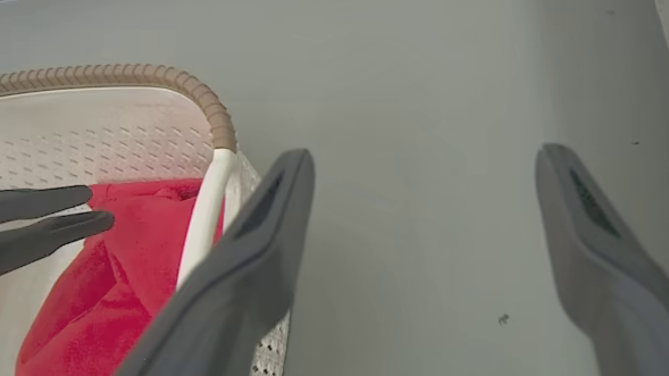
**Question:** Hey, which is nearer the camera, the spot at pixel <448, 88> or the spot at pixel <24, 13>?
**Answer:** Pretty sure it's the spot at pixel <448, 88>.

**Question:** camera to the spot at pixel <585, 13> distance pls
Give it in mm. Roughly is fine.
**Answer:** 406 mm, roughly.

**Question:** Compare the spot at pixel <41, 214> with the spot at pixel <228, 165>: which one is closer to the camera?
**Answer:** Should be the spot at pixel <228, 165>.

